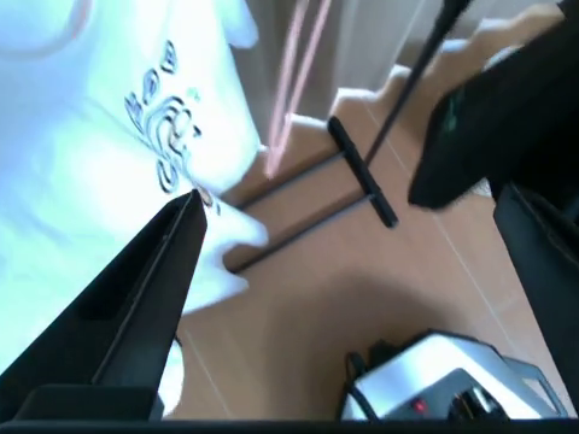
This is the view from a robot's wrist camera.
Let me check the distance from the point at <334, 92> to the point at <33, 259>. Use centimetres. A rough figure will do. 101 cm
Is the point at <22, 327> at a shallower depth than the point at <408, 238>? yes
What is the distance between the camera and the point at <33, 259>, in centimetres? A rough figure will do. 24 cm
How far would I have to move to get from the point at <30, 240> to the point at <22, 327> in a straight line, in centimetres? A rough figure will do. 5 cm
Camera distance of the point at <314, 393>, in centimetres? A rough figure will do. 114 cm
